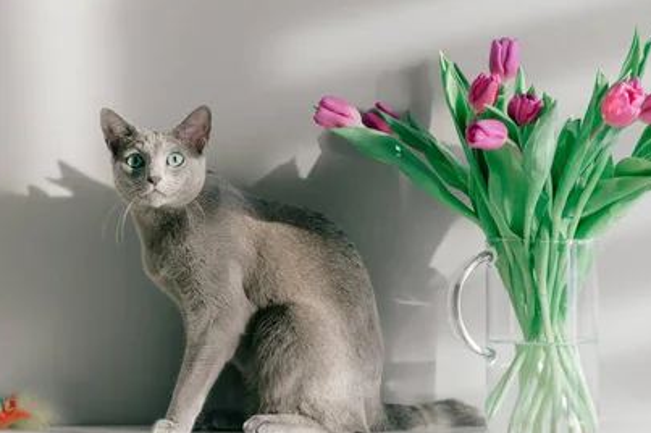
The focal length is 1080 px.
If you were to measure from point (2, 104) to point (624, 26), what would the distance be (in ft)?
3.24

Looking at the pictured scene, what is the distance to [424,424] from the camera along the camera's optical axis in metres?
1.62

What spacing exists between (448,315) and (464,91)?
0.33 metres

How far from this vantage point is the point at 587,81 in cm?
170

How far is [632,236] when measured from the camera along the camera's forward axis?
1690 millimetres

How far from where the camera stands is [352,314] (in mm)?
1570

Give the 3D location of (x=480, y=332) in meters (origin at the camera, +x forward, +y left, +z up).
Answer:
(1.69, -0.24, -0.18)

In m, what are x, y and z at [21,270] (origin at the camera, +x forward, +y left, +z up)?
(1.68, 0.48, -0.09)

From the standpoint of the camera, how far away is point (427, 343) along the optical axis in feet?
5.53

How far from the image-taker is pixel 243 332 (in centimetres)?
153

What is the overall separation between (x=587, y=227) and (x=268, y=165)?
1.62 ft

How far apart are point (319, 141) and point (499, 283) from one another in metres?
0.38

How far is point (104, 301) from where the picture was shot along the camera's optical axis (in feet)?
5.52

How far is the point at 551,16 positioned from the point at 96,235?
794mm

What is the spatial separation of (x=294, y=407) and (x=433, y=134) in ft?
1.58

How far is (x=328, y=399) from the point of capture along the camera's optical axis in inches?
59.6

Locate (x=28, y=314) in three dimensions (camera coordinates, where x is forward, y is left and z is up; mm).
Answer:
(1676, 466, -154)

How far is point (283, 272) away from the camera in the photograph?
1559mm
